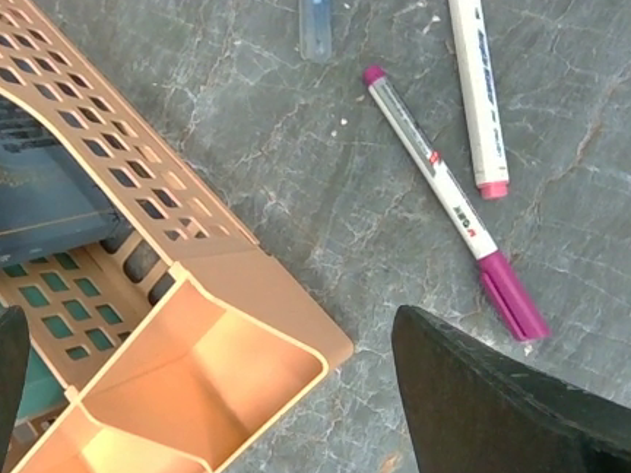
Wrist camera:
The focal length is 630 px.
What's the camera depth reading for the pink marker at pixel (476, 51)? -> Estimated at 28.3 cm.
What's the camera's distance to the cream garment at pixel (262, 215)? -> I can't spot any cream garment.
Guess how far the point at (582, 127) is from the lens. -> Its depth is about 28.1 cm.
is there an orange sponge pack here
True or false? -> false
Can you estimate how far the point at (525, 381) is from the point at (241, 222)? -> 23.9 cm
